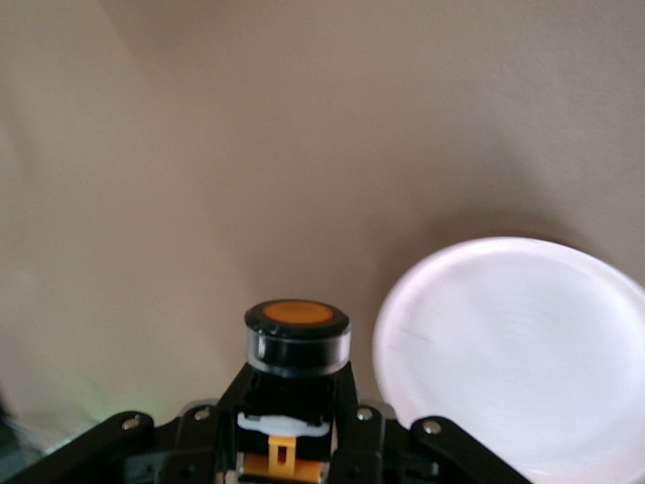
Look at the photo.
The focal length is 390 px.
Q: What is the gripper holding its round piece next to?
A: The round piece in the gripper is next to a white plate, which is to its right.
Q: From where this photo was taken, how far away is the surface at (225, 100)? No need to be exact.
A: 34 centimetres.
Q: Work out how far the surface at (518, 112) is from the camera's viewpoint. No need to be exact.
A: 25 centimetres.
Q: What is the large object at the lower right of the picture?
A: A round white plate.
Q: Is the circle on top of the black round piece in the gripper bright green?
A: No, it's orange.
